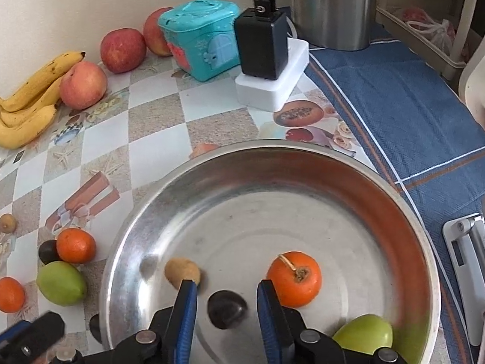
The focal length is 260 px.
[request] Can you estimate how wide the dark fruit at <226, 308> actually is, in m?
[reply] 0.027 meters
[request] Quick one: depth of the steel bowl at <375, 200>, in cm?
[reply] 16.8 centimeters
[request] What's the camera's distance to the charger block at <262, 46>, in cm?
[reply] 19.2 centimeters
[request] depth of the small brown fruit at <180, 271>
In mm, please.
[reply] 182 millimeters
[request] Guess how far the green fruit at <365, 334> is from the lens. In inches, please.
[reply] 5.0 inches
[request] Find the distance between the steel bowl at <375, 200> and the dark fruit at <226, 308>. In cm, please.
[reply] 13.0 centimeters
